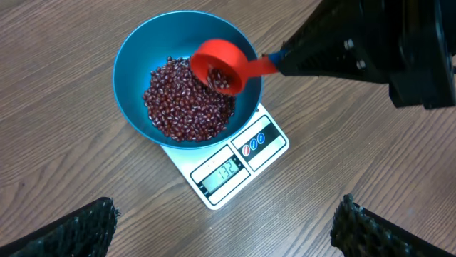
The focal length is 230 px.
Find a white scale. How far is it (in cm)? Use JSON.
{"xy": [221, 167], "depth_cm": 32.3}
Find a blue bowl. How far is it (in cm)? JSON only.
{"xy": [172, 35], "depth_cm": 29.9}
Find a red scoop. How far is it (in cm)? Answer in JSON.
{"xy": [217, 54], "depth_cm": 22.4}
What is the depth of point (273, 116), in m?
0.369
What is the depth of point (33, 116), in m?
0.326
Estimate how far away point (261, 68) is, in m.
0.210
